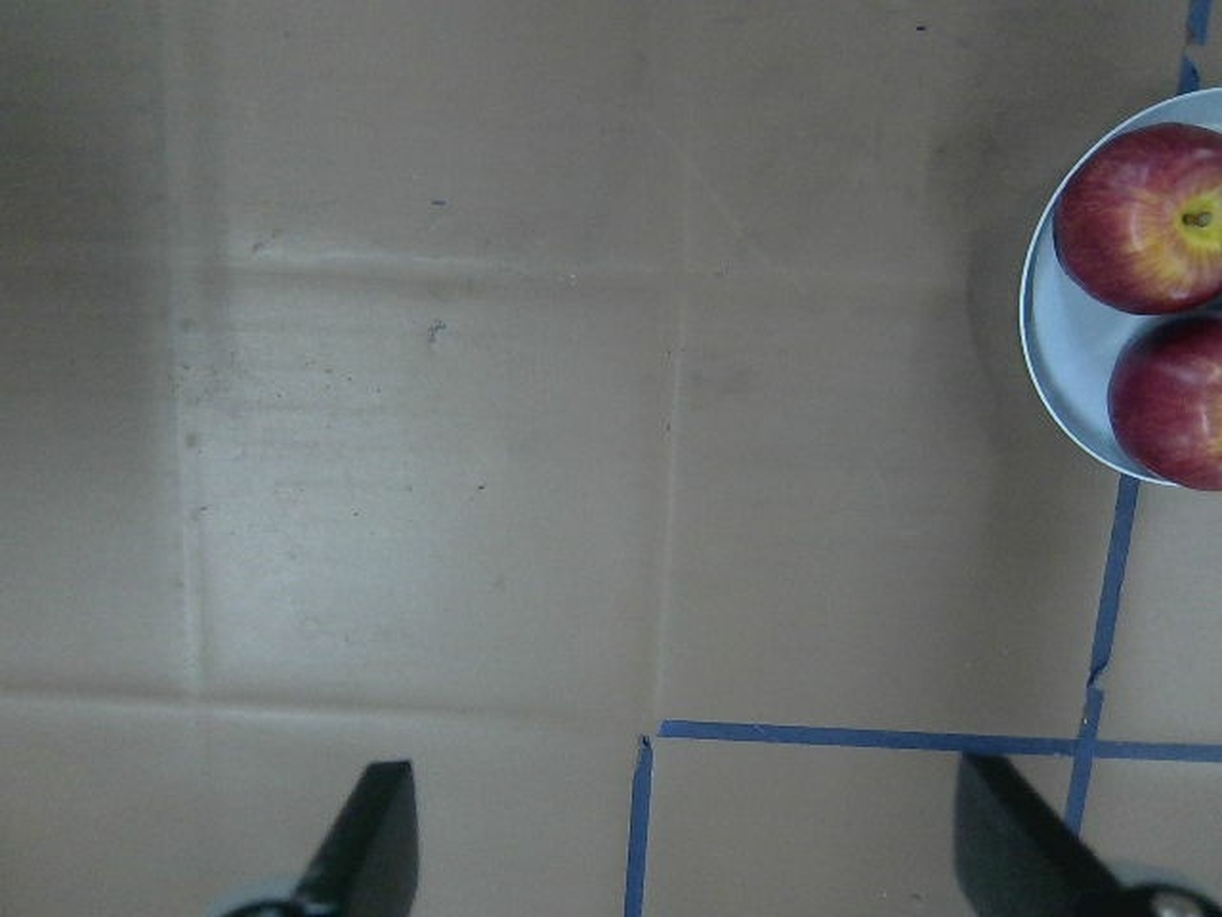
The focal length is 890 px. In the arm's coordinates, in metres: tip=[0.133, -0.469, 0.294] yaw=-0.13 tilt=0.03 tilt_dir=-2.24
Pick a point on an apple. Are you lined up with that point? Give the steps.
Apple: pixel (1138, 211)
Going straight down, the gripper lands at: (650, 501)
Error right in the picture ≈ 0.197 m
Error up in the picture ≈ 0.127 m
Picture right, in the arm's axes = (cos(yaw), sin(yaw)) = (cos(-0.13), sin(-0.13)) = (0.992, -0.130)
Picture up, in the arm's axes = (-sin(yaw), cos(yaw)) = (0.130, 0.992)
Move = error right × picture right + error up × picture up = 0.197 × (0.992, -0.130) + 0.127 × (0.130, 0.992) = (0.212, 0.100) m
Goal = tip + move = (0.133, -0.469) + (0.212, 0.100) = (0.345, -0.369) m
Distance to move = √(0.212² + 0.100²) = 0.234 m
Lined up (within 0.02 m)? 0.234 ≥ 0.02, so no
